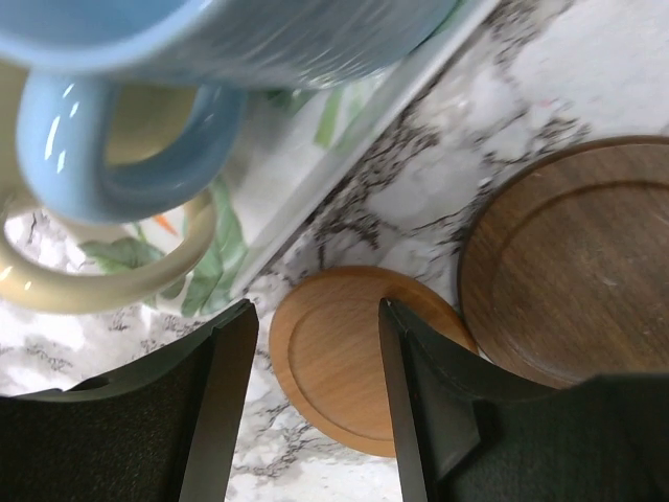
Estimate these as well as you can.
farther from lens, the surface at x=491, y=129 or the surface at x=375, y=293: surface at x=375, y=293
the surface at x=189, y=289 observed depth (inches): 7.1
further back: the surface at x=59, y=123 or the surface at x=460, y=242: surface at x=460, y=242
